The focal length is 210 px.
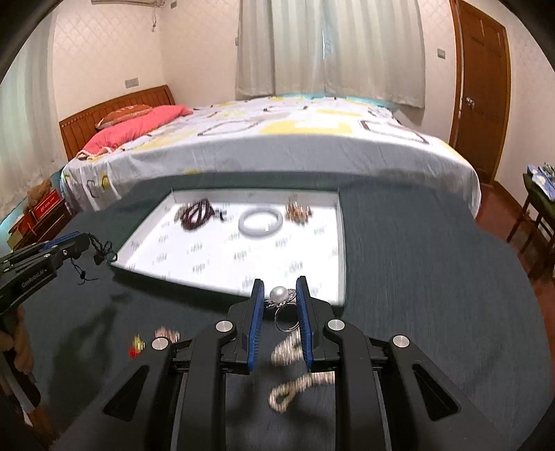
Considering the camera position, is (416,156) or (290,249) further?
(416,156)

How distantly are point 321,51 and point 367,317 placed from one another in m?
1.859

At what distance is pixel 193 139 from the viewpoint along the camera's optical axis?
0.605 meters

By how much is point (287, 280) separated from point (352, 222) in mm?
151

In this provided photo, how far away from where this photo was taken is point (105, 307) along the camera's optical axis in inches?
8.35

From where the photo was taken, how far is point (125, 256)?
0.274 meters

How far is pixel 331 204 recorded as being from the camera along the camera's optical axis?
34.4cm

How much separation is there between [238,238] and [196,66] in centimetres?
219.1

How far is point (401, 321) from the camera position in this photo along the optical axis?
18.6cm

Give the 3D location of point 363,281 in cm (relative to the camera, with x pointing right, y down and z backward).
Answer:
(9.8, 5.7, -23.4)

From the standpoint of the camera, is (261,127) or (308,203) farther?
(261,127)

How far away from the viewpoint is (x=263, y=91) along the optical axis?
157.3 cm

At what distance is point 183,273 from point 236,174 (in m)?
0.322

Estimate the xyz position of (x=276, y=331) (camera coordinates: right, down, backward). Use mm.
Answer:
(-4, 98, -196)

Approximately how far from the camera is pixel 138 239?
12.02 inches

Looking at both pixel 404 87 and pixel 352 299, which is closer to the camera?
pixel 352 299

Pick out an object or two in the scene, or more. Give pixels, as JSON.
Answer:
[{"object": "rose-gold chain", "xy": [167, 335]}, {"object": "pearl necklace", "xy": [298, 382]}, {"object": "pearl ring", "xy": [279, 295]}]

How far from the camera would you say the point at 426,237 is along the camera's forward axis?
0.931ft
